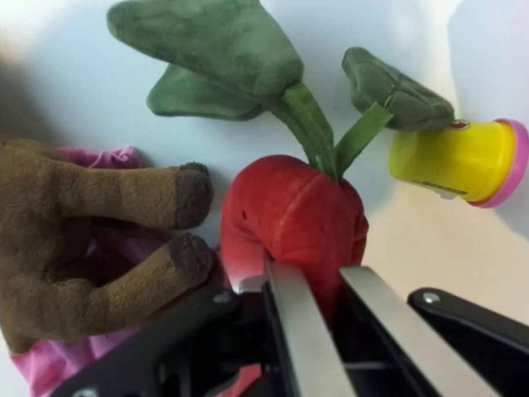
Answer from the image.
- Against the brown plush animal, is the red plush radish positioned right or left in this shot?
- right
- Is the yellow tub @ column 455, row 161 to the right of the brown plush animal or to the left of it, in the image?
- right
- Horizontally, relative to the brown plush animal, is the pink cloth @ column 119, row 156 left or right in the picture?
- right
